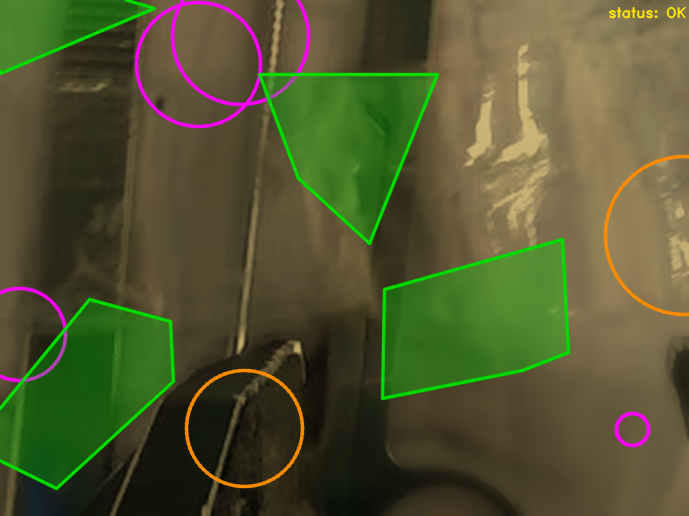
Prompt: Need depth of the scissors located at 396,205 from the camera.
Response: 10.9 cm

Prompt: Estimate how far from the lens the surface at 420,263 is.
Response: 10.8 cm

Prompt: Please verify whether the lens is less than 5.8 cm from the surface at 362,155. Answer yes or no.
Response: no

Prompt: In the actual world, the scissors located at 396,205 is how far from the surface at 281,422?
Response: 3.1 cm

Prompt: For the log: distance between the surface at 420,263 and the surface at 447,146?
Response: 1.5 cm

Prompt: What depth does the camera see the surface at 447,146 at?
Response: 11.1 cm

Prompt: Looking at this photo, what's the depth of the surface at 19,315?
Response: 10.7 cm

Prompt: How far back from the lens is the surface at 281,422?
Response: 9.6 cm

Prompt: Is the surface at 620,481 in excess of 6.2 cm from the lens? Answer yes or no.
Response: yes

